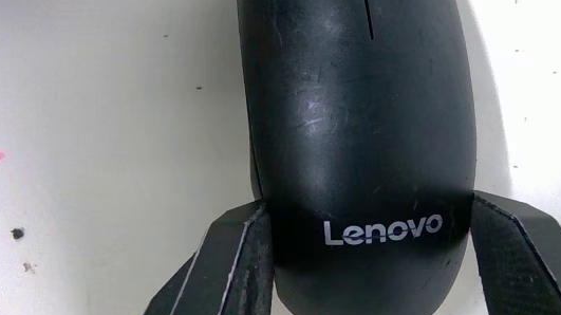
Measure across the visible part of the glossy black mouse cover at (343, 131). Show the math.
Actual size ≈ 5.3 cm
Opposite edges: (251, 139), (473, 121)
Apparent size = √((473 − 251)² + (139 − 121)²) = 223 px
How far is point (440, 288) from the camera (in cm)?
9.5
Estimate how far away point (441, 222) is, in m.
0.089
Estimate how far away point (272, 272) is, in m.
0.090
